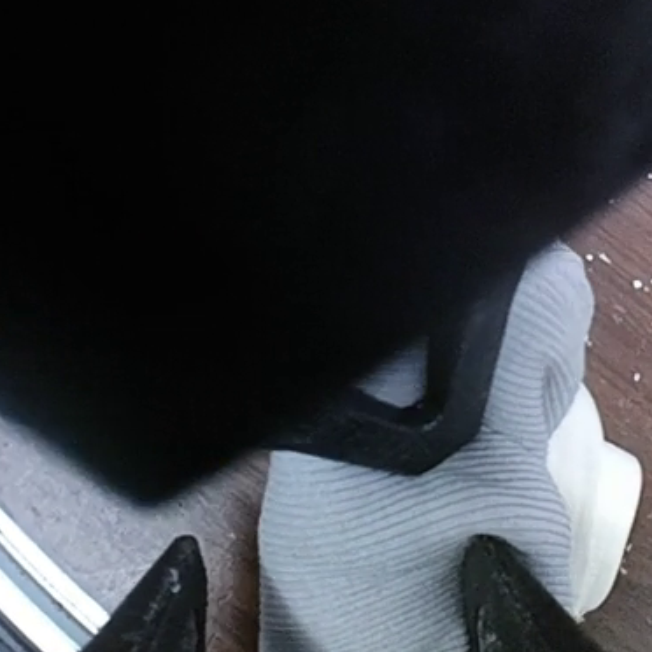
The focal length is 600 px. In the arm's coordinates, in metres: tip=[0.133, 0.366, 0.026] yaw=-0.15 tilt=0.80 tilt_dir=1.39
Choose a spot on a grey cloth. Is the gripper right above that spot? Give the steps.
Grey cloth: pixel (361, 545)
Going straight down, the gripper lands at: (334, 559)
Gap right in the picture ~ 0.005 m
Gap up in the picture ~ 0.003 m
Picture right, in the arm's axes = (cos(yaw), sin(yaw)) = (cos(-0.15), sin(-0.15)) = (0.989, -0.149)
Picture up, in the arm's axes = (-sin(yaw), cos(yaw)) = (0.149, 0.989)
Move = gap right * picture right + gap up * picture up = 0.005 * (0.989, -0.149) + 0.003 * (0.149, 0.989) = (0.005, 0.002) m
Goal = tip + move = (0.133, 0.366) + (0.005, 0.002) = (0.138, 0.368) m
Distance to move = sqrt(0.005**2 + 0.002**2) = 0.005 m
Lined up (within 0.02 m)? 0.005 < 0.02, so yes
